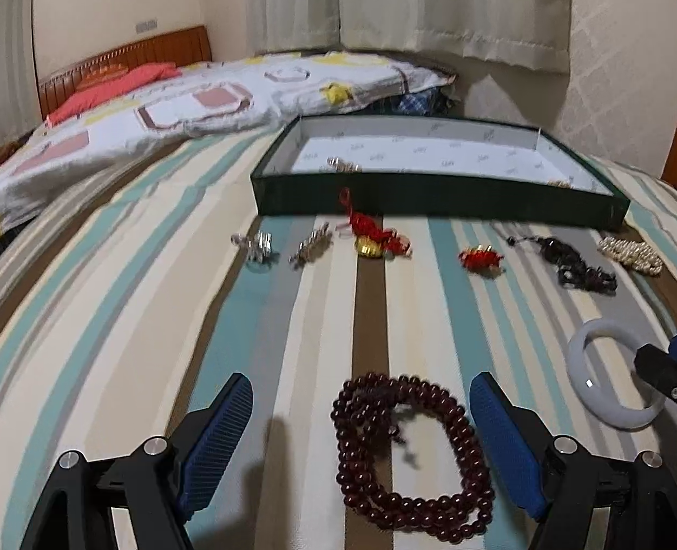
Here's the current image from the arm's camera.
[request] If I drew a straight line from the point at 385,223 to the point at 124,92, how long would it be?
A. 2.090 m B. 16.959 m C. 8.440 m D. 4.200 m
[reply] A
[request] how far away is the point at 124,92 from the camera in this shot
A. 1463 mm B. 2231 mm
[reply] A
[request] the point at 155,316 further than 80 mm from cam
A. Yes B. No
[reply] A
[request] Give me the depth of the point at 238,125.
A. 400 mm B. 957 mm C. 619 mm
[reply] C
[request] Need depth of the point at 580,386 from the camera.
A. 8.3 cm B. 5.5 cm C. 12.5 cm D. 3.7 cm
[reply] C
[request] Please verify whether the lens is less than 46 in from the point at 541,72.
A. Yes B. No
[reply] A
